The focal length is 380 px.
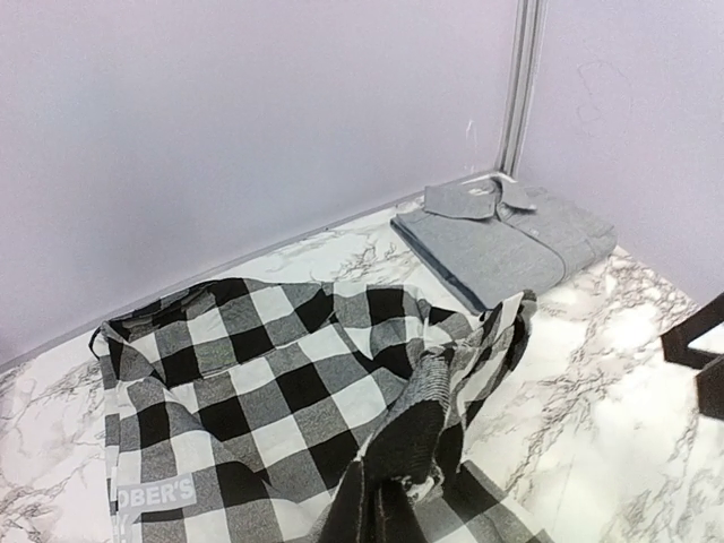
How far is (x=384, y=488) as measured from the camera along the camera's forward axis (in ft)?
0.25

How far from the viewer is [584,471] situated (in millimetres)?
267

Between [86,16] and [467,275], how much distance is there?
19.26 inches

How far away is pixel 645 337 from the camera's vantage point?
367 mm

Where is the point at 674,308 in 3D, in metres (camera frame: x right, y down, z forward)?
(0.410, 0.039, 0.397)

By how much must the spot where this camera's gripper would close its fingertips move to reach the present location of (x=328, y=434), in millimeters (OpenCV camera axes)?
(-35, 78, 210)

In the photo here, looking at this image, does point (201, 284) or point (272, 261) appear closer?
point (201, 284)

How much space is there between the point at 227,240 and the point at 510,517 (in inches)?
17.62

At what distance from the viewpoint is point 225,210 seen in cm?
45.7

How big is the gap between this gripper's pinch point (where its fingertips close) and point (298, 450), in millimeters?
224

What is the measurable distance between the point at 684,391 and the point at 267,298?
1.589 ft

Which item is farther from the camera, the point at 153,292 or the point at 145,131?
the point at 153,292

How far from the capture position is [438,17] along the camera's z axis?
17.46 inches

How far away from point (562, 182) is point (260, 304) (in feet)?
1.80

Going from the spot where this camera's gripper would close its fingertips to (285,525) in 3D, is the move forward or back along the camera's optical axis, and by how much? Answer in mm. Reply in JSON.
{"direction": "forward", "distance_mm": 131}

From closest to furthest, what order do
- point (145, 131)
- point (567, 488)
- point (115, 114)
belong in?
1. point (567, 488)
2. point (115, 114)
3. point (145, 131)

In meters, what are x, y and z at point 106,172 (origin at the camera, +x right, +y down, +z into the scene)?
(-0.288, -0.117, 0.341)

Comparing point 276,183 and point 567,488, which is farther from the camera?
point 276,183

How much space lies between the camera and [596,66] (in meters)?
0.46

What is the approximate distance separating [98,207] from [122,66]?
0.527ft

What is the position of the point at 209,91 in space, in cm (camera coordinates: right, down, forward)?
(-17.4, -20.5, 35.9)

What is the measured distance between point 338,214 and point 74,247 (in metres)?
0.37

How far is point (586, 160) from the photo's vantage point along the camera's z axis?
548 mm

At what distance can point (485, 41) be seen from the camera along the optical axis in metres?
0.51

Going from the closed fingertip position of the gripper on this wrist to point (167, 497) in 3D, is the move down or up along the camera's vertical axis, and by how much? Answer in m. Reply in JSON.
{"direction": "down", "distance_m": 0.120}

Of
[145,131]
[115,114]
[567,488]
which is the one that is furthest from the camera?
[145,131]

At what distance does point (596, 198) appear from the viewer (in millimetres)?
558
